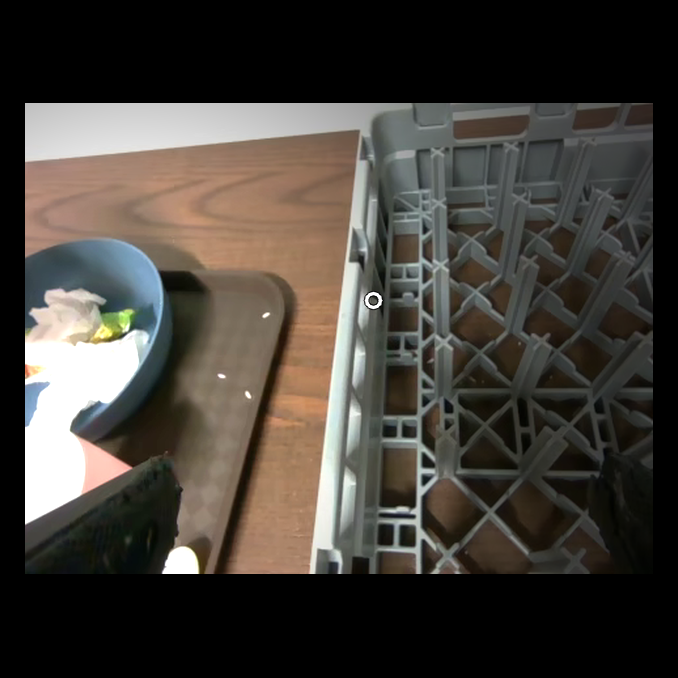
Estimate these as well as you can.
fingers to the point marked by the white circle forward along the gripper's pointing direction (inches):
8.2
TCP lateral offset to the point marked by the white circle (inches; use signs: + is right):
-0.2
